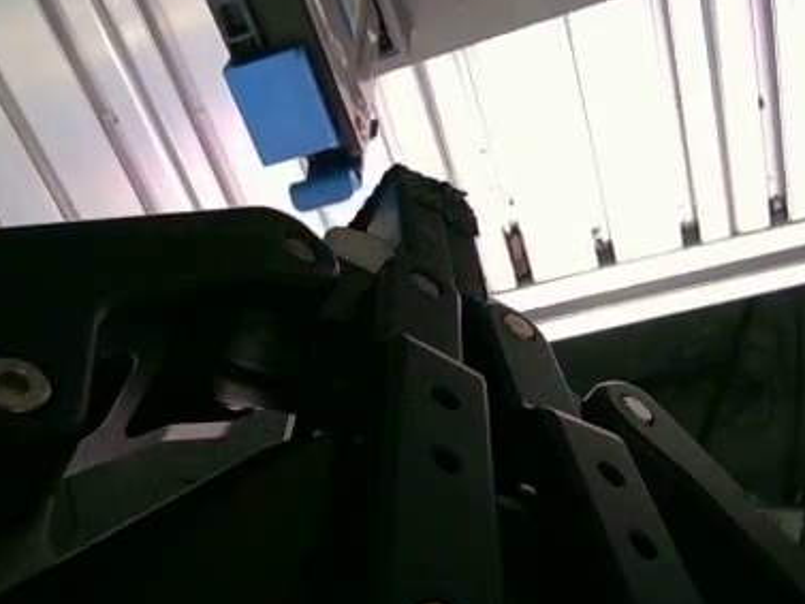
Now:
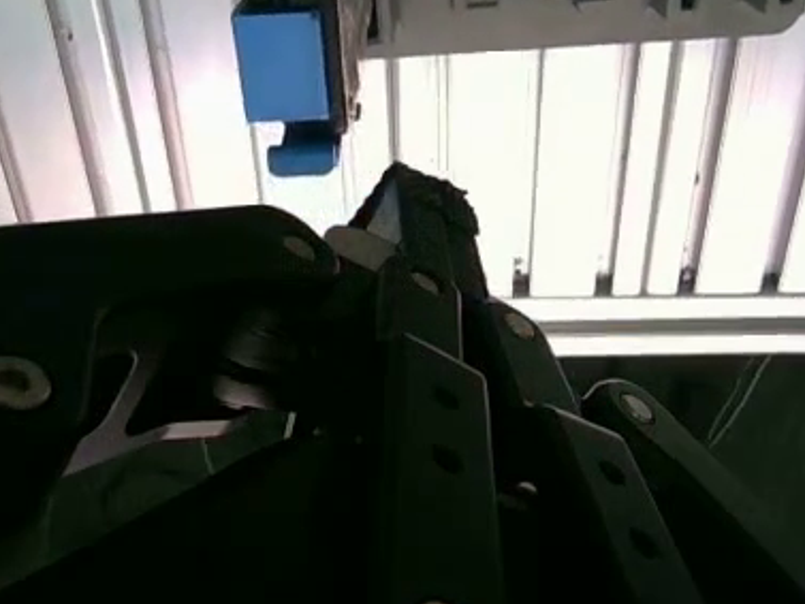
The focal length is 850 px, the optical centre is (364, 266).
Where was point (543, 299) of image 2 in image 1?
[630, 263]
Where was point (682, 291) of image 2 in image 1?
[775, 222]
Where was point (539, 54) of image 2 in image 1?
[562, 20]
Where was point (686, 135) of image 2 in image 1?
[737, 62]
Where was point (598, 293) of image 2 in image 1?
[687, 243]
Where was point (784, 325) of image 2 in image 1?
out of view
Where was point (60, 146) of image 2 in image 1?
hidden
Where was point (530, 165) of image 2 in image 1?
[583, 132]
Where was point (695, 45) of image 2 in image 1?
out of view
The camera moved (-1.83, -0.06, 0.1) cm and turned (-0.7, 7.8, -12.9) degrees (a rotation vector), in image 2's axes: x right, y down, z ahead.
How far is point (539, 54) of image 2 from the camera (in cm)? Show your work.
Same point in image 1: (562, 20)
Lens distortion: small
Without the rotation = (562, 20) rotated by (0.7, -7.8, 12.9) degrees = (494, 52)
Parallax in x = 494 - 539 = -45 px
Pixels from centre = 494 - 364 = 130 px
Depth = (focal length * move right - pixels from centre * move ahead) / parallax = (850 * (-1.83) - 130 * 0.1) / (-45) = (-1555.5 - 13) / (-45) = -1568.5 / (-45) = 34.9 cm
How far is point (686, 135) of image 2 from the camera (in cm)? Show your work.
Same point in image 1: (737, 62)
Lens distortion: small
Without the rotation = (737, 62) rotated by (0.7, -7.8, 12.9) degrees = (642, 133)
Parallax in x = 642 - 686 = -44 px
Pixels from centre = 642 - 364 = 278 px
Depth = (focal length * move right - pixels from centre * move ahead) / parallax = (850 * (-1.83) - 278 * 0.1) / (-44) = (-1555.5 - 27.8) / (-44) = -1583.3 / (-44) = 36.0 cm
